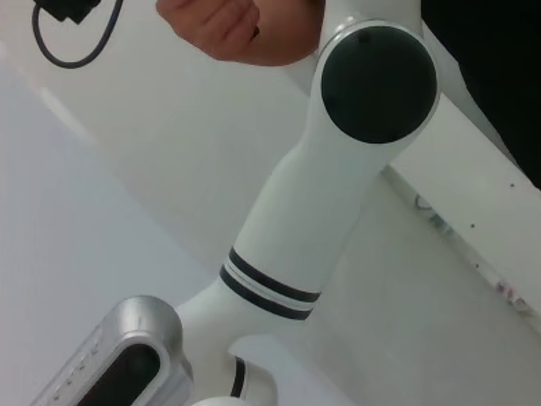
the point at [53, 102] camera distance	74 cm
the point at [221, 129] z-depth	195 cm
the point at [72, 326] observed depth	74 cm
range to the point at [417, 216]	199 cm
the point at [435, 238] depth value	199 cm
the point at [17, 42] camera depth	189 cm
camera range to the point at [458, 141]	187 cm
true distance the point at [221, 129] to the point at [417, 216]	51 cm
